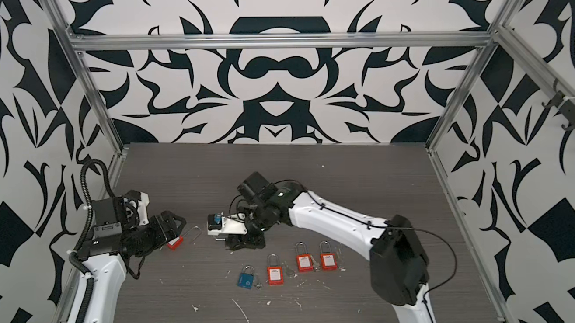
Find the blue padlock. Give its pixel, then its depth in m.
(245, 280), 0.898 m
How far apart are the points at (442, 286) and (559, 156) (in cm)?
49.2
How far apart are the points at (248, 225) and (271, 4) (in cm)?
59.8
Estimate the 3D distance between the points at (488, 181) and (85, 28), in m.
1.263
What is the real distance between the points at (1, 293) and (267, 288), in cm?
60.9
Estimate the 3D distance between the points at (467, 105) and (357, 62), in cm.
40.7
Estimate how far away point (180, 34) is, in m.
0.958
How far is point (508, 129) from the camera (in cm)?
91.0
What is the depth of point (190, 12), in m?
0.914
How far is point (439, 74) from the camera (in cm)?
106.0
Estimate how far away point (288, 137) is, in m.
1.270
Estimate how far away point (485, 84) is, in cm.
101.8
